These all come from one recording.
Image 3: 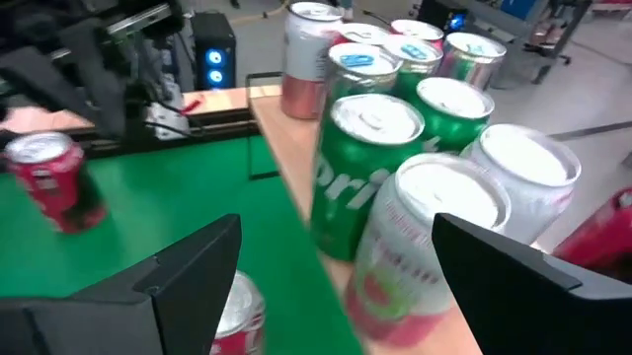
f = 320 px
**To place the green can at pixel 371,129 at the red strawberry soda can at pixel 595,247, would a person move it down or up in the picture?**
down

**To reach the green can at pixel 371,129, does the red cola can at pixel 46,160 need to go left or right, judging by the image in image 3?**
right

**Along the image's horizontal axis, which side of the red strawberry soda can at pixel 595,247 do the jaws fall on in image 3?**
left

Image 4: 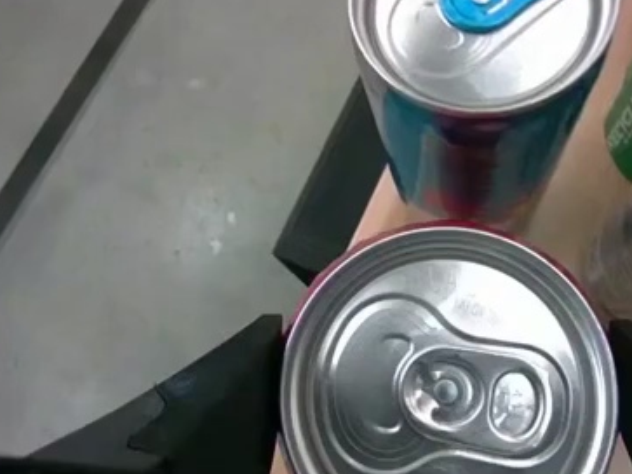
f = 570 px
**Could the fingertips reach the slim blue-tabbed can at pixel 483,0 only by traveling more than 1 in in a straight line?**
yes

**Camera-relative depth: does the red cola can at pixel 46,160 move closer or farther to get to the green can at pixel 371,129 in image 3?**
closer

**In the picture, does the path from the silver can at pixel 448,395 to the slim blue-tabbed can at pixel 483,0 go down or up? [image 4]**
up

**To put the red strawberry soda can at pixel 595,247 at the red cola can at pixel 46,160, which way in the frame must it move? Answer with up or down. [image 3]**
up

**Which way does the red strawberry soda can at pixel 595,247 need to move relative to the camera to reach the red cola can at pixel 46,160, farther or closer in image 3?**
farther

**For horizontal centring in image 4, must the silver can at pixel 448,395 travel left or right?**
left

